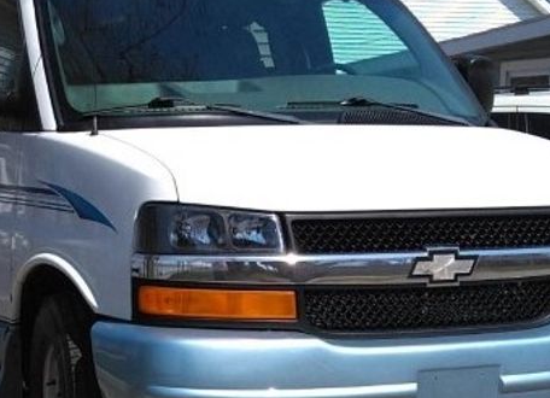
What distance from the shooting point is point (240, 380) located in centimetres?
408

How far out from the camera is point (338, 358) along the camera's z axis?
4.17 m

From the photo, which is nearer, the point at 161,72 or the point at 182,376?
the point at 182,376

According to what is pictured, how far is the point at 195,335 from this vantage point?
413 centimetres

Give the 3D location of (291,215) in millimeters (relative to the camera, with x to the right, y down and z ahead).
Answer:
(52, 52, 4166)

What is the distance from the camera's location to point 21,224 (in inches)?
195

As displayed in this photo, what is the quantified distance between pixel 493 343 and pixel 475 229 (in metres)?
0.39

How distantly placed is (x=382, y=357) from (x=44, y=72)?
1.74 meters

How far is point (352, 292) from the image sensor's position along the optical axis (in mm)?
4271

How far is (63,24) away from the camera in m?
5.06

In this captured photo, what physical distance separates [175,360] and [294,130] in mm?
1005

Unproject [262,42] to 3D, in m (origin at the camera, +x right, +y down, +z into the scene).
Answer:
(-0.05, -0.64, 5.32)

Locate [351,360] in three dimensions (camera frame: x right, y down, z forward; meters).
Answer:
(0.25, 0.52, 4.18)

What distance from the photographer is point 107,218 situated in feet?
14.3

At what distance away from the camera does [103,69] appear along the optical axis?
195 inches

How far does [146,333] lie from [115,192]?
50 centimetres

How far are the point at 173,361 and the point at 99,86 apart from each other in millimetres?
1290

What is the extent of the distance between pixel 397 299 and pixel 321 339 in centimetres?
31

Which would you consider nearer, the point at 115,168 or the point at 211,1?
the point at 115,168

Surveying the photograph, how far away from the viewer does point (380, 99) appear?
524cm
